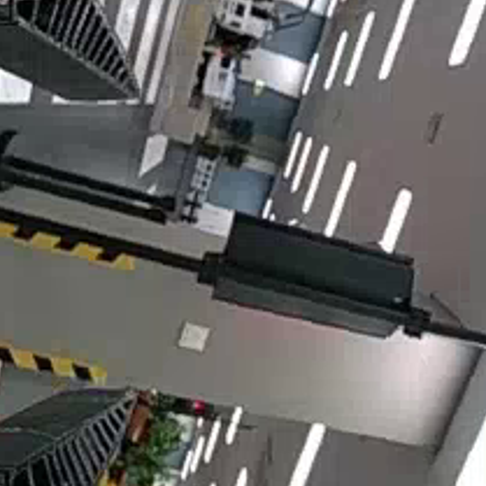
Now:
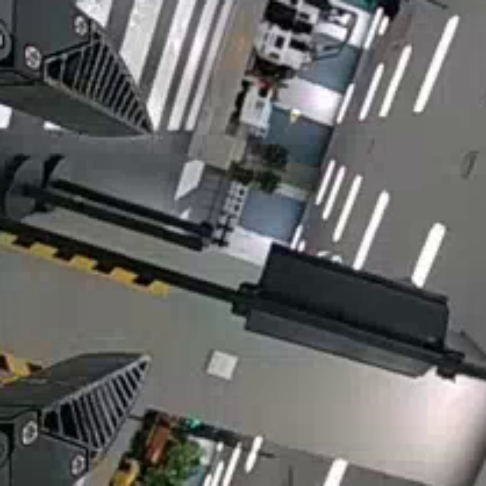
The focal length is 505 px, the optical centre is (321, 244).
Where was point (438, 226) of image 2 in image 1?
[405, 192]
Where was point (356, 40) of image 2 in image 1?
[319, 7]
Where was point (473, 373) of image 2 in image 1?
[439, 330]
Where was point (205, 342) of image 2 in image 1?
[175, 315]
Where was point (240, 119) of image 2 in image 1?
[203, 92]
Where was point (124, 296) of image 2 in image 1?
[88, 273]
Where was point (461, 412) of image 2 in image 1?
[431, 370]
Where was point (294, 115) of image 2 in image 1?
[258, 86]
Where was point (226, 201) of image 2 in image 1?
[193, 176]
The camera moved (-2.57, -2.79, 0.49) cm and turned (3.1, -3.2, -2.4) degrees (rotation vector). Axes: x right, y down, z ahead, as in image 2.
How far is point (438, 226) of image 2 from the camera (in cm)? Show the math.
In image 1: (405, 192)
Lens distortion: small
Corrected for the turn = (405, 192) rotated by (-3.1, 3.2, 2.4) degrees = (435, 223)
Shift in x = 435 − 438 = -3 px, too small to triangulate
Depth ≈ 456.5 cm
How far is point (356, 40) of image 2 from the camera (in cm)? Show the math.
In image 1: (319, 7)
Lens distortion: small
Corrected for the turn = (319, 7) rotated by (-3.1, 3.2, 2.4) degrees = (356, 40)
Shift in x = 356 − 356 = 0 px, too small to triangulate
Depth ≈ 1144.2 cm
